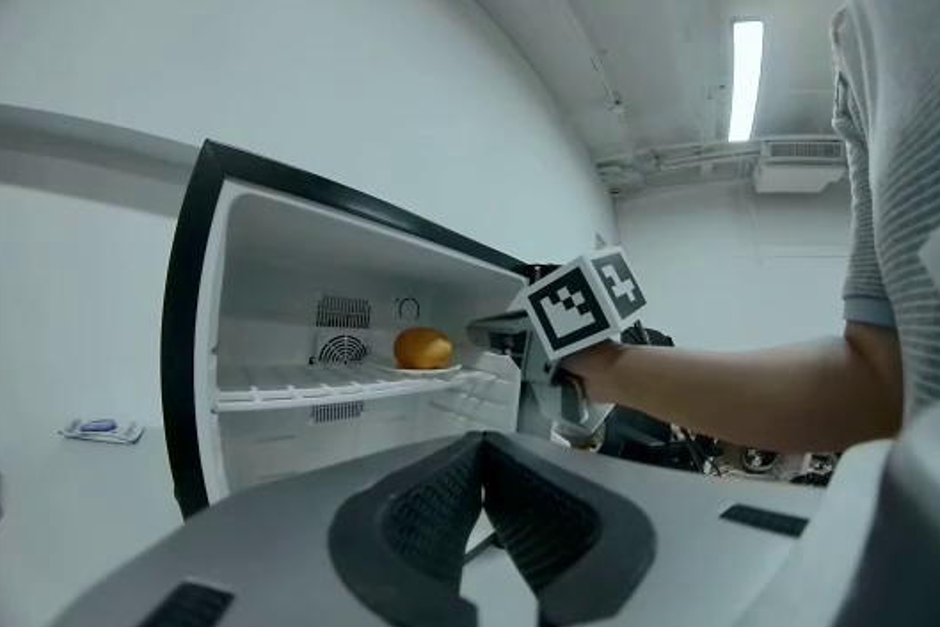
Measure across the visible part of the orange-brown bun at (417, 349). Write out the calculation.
Physical size: about 8.1 cm
Edge pixels: (393, 349), (452, 349)
Apparent size = 452 - 393 = 59 px
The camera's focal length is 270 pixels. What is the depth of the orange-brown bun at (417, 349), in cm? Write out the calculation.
Distance = focal length * physical size / apparent size = 270 * 8.1 / 59 = 37.1 cm
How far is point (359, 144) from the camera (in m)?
0.800
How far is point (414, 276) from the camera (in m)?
0.429
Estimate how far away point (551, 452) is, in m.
0.089
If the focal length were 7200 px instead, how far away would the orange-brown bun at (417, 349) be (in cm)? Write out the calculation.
Distance = focal length * physical size / apparent size = 7200 * 8.1 / 59 = 988.5 cm
